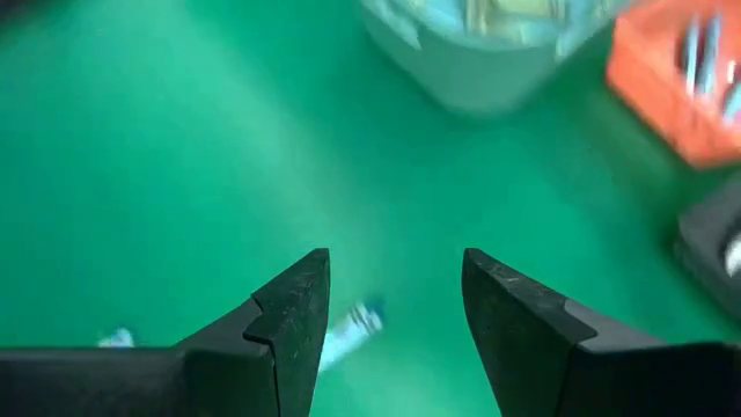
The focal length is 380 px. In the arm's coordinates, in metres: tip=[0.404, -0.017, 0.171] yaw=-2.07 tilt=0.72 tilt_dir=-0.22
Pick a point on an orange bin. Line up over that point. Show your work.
Orange bin: pixel (644, 70)
Going straight down, the gripper lands at: (440, 307)
Offset right in the picture ≈ 0.139 m
Offset up in the picture ≈ 0.140 m
Picture right, in the arm's axes = (cos(yaw), sin(yaw)) = (cos(-2.07), sin(-2.07)) = (-0.479, -0.878)
Picture up, in the arm's axes = (-sin(yaw), cos(yaw)) = (0.878, -0.479)
Move = offset right · picture right + offset up · picture up = 0.139 · (-0.479, -0.878) + 0.140 · (0.878, -0.479) = (0.056, -0.189) m
Goal = tip + move = (0.404, -0.017) + (0.056, -0.189) = (0.460, -0.206) m
Distance to move = √(0.056² + (-0.189)²) = 0.197 m
Lined up before the move (within 0.02 m)? 0.197 ≥ 0.02, so no
